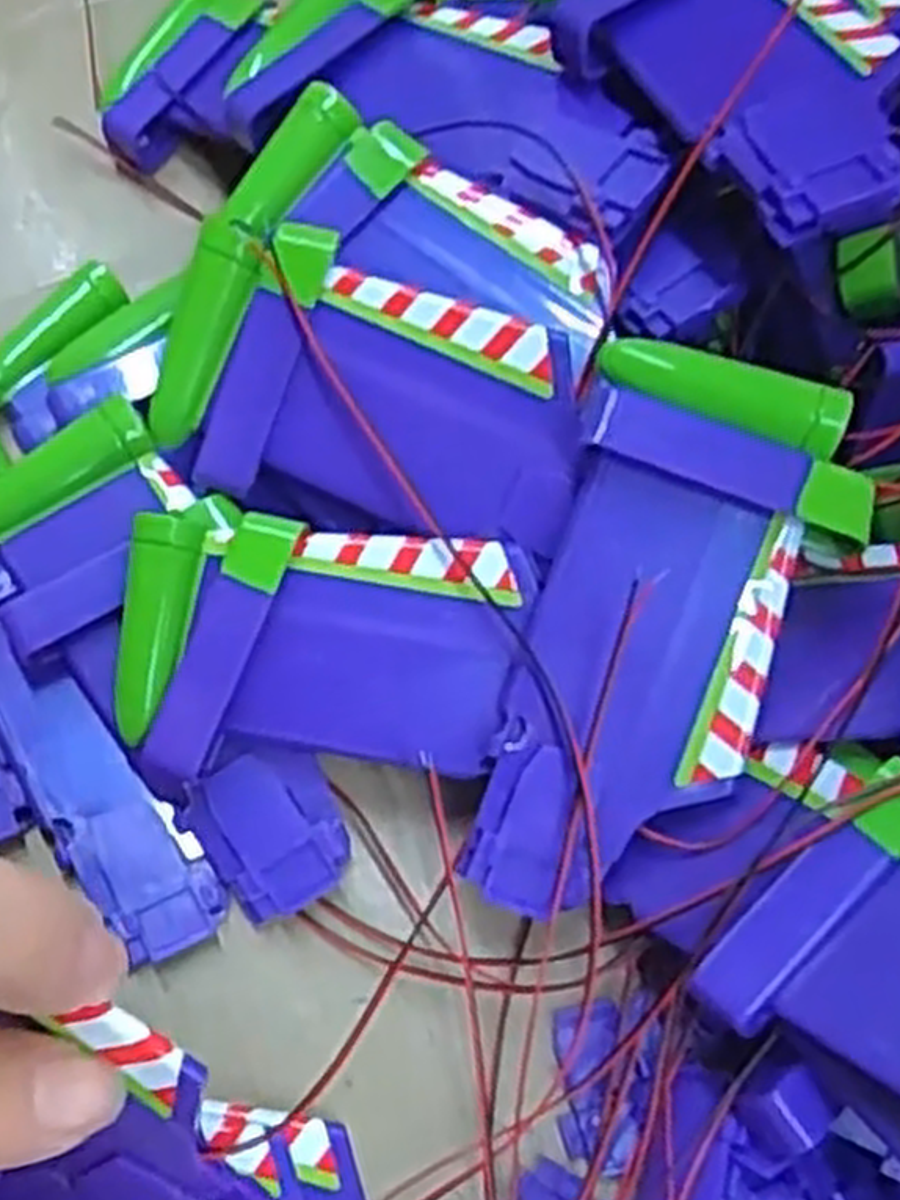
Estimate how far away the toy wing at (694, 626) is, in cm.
19.7
